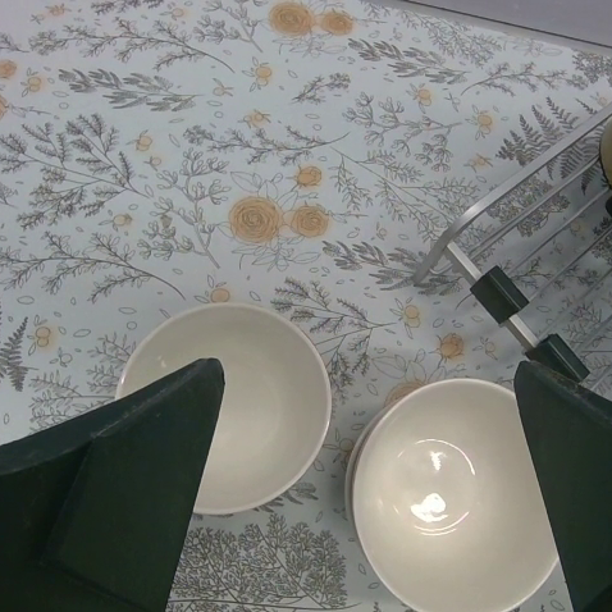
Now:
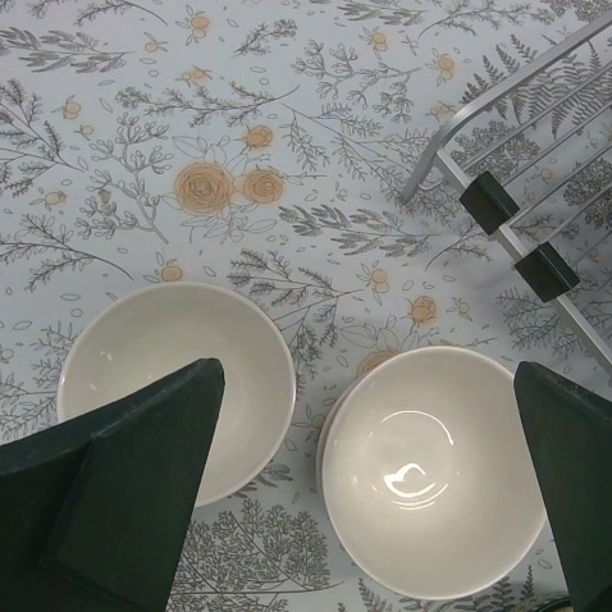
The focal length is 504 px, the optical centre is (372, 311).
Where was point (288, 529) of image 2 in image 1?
[310, 546]
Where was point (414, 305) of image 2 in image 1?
[443, 341]
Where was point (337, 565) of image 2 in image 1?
[354, 586]
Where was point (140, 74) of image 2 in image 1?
[206, 115]
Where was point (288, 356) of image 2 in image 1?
[326, 378]
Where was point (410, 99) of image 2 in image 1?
[450, 150]
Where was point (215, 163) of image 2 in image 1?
[268, 197]
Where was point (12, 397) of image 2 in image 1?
[66, 398]
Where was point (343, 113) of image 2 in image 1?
[387, 159]
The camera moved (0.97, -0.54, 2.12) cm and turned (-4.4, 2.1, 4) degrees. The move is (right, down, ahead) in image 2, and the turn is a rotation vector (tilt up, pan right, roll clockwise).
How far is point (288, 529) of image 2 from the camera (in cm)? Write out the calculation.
Same point in image 1: (310, 546)
Lens distortion: small
With the camera's turn undone = (310, 546) rotated by (4.4, -2.1, -4) degrees = (308, 506)
Disparity in y = 506 - 529 = -23 px
Pixels from centre = 506 - 311 = 195 px
Depth = (focal length * move down - pixels from centre * move ahead) / disparity = (504 * (-0.54) - 195 * 2.12) / (-23) = (-272.16 - 413.4) / (-23) = -685.56 / (-23) = 29.8 cm
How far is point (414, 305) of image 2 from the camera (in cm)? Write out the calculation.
Same point in image 1: (443, 341)
Lens distortion: small
With the camera's turn undone = (443, 341) rotated by (4.4, -2.1, -4) degrees = (425, 298)
Disparity in x = 425 - 414 = 11 px
Pixels from centre = 425 - 372 = 53 px
Depth = (focal length * move right - pixels from centre * move ahead) / disparity = (504 * 0.97 - 53 * 2.12) / 11 = (488.88 - 112.36) / 11 = 376.52 / 11 = 34.2 cm
